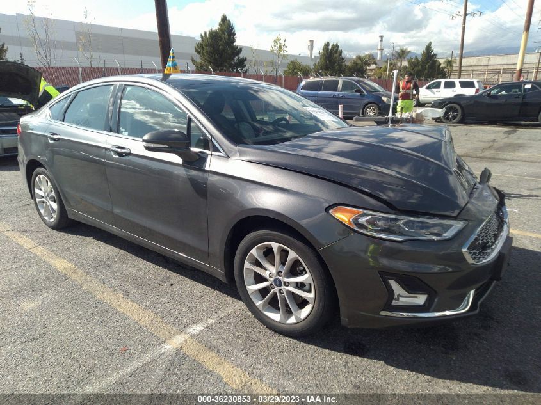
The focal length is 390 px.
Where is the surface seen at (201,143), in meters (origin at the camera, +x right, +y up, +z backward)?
(-0.49, 0.42, -2.78)

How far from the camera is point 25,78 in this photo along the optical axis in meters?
6.06

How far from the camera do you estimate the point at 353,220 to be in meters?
2.09

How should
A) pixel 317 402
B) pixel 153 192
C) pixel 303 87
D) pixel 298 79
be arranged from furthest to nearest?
pixel 298 79 → pixel 303 87 → pixel 153 192 → pixel 317 402

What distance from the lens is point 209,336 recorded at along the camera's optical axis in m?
2.56

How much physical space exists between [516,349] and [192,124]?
258 cm

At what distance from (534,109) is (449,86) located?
10210 mm

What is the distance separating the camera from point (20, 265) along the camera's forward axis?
11.8 ft

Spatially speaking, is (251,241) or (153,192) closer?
(251,241)

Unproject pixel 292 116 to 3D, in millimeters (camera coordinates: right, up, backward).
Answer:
(192, 761, -3408)

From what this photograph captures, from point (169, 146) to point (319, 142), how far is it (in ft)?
3.50

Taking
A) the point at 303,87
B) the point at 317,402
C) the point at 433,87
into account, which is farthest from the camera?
the point at 433,87

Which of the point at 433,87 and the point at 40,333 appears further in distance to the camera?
the point at 433,87

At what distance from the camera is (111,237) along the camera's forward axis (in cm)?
425

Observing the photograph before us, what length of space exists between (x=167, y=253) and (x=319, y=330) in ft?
4.49

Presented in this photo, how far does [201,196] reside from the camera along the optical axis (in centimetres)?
270

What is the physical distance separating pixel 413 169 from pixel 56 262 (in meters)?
3.25

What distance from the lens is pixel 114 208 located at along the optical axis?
135 inches

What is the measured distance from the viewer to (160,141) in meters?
2.63

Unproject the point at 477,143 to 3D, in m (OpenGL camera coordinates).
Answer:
(5.72, 1.62, -10.66)

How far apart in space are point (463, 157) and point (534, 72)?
62.8 meters

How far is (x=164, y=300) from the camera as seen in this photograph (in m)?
3.00

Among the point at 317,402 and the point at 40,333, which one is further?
the point at 40,333
